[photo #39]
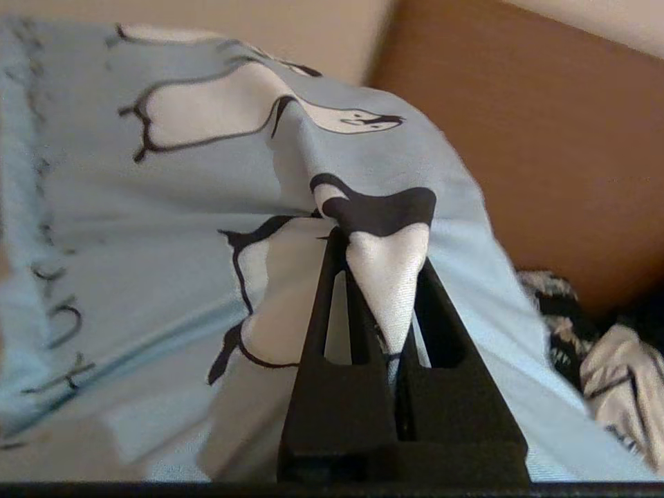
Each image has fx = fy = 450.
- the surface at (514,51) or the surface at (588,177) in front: the surface at (514,51)
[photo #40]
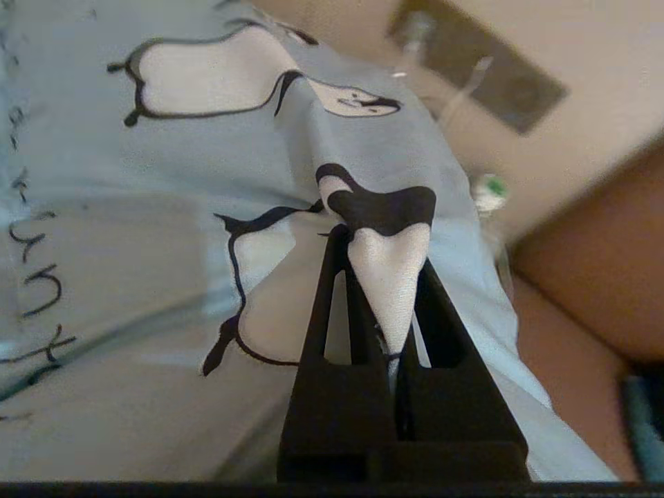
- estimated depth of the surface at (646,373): 0.761 m
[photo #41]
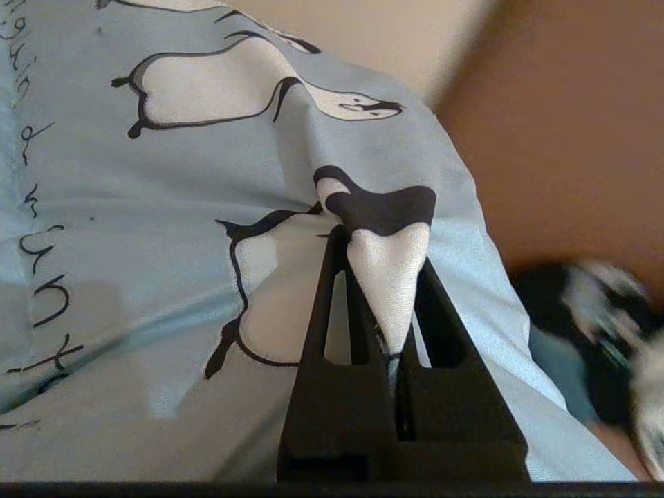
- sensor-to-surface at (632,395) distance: 0.741 m
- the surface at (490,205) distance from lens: 0.727 m
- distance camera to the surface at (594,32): 0.501 m
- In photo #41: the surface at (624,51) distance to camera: 0.512 m
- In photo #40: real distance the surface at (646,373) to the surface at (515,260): 0.302 m
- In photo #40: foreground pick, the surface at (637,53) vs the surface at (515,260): the surface at (637,53)
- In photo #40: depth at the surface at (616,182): 0.606 m
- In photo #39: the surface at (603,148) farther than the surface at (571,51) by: 0.091 m
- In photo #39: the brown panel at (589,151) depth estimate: 0.672 m
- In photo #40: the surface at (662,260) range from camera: 0.619 m
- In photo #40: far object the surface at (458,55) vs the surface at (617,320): the surface at (617,320)
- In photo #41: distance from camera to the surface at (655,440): 0.718 m
